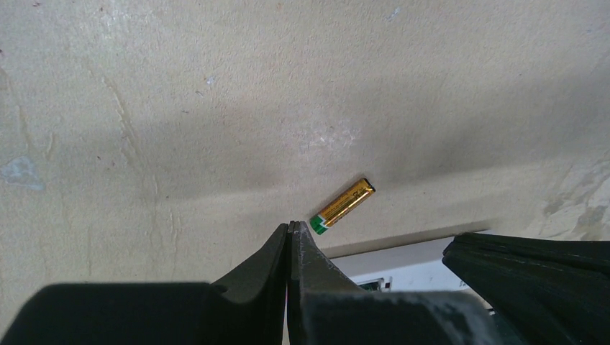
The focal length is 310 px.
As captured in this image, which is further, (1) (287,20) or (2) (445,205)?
(2) (445,205)

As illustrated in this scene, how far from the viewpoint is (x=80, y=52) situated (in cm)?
12.6

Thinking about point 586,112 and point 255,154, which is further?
point 586,112

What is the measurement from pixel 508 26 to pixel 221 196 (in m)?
0.176

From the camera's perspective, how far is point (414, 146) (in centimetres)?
17.9

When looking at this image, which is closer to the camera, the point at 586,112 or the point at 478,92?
the point at 478,92

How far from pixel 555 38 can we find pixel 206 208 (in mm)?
212

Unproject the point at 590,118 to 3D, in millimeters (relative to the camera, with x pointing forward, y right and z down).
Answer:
(197, 181, -36)

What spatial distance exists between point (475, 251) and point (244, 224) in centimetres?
12.0

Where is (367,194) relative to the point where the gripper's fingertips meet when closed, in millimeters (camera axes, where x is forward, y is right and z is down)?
(30, 41, -13)

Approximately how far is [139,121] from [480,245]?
16.5 centimetres

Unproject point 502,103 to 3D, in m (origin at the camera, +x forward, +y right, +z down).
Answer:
(0.178, 0.112, -0.041)

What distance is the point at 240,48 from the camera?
5.41 inches

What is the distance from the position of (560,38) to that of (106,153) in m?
0.244

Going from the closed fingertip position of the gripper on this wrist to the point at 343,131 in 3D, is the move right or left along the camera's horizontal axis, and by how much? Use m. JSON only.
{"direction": "right", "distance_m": 0.026}

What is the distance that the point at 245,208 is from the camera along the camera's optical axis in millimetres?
175

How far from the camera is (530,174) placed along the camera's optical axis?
0.208 metres

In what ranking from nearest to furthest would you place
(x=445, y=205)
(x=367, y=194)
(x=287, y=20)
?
1. (x=287, y=20)
2. (x=367, y=194)
3. (x=445, y=205)

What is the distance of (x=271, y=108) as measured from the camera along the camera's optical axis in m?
0.152

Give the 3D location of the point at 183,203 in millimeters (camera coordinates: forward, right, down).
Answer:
(166, -68, 15)

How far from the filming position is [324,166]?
0.173 metres

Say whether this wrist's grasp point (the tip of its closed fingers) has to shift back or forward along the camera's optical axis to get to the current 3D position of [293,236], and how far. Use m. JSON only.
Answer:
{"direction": "back", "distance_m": 0.023}

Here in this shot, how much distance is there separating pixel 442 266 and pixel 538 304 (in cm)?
8.3

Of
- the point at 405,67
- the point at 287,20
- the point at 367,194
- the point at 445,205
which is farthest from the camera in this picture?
the point at 445,205

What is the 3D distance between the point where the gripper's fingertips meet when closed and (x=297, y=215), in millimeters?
37

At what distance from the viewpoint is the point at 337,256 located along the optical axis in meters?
0.207

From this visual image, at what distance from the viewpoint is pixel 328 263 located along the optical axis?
0.305ft
